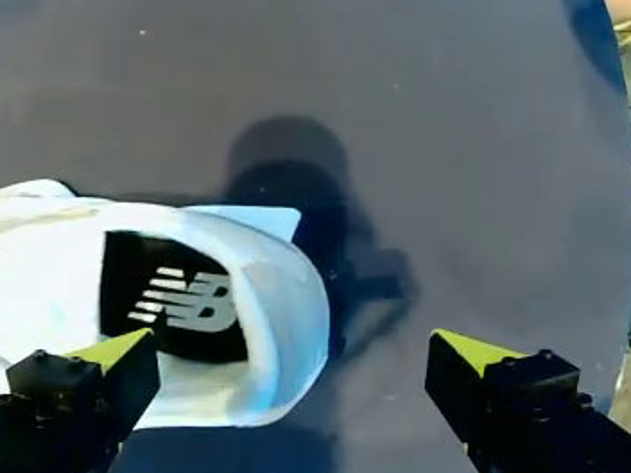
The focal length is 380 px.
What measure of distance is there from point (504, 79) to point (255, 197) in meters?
0.189

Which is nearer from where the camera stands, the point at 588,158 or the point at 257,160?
the point at 257,160

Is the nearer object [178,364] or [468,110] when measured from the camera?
[178,364]

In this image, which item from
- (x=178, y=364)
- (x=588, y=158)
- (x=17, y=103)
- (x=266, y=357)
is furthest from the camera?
(x=588, y=158)

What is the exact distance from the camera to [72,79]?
196 mm

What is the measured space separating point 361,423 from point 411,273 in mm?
103

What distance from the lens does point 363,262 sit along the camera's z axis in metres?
0.220

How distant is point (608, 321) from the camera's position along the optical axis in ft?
0.799

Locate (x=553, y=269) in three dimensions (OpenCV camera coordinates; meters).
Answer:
(0.171, 0.028, 0.234)

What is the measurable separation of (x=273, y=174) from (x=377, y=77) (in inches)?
3.47

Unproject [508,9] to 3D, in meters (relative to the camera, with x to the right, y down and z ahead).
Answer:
(0.151, -0.167, 0.224)

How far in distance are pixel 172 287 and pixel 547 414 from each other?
0.512ft

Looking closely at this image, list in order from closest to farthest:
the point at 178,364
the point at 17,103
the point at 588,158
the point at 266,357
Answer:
the point at 266,357 → the point at 178,364 → the point at 17,103 → the point at 588,158

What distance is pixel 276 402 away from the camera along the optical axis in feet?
0.342

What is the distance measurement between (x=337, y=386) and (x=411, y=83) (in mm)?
193

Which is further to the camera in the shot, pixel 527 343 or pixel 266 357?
pixel 527 343

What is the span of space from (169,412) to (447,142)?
21.0cm

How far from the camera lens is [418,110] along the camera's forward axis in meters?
0.220

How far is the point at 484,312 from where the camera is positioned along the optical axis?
23.0 cm

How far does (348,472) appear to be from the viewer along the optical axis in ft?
0.740

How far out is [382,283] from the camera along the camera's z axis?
0.222 m

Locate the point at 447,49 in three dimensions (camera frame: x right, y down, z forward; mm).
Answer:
(90, -122, 220)

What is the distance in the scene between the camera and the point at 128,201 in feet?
0.672
